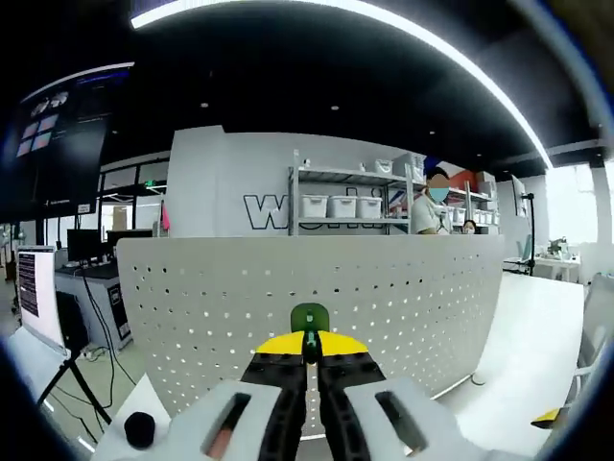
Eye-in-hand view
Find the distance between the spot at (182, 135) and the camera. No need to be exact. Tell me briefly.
2.3 meters from the camera.

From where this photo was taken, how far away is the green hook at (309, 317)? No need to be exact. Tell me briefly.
0.1 meters from the camera.

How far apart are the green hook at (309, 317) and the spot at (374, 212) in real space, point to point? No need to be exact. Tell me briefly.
Estimated: 2.4 meters.

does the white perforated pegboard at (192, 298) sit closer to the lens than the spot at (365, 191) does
Yes.

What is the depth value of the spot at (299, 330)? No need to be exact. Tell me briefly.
About 0.1 meters from the camera.

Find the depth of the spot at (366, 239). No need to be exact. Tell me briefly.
Roughly 0.2 meters.

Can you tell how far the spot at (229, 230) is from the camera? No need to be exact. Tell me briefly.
2.6 meters, roughly.

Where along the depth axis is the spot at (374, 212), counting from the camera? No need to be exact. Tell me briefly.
The camera is 2.4 meters from the spot at (374, 212).

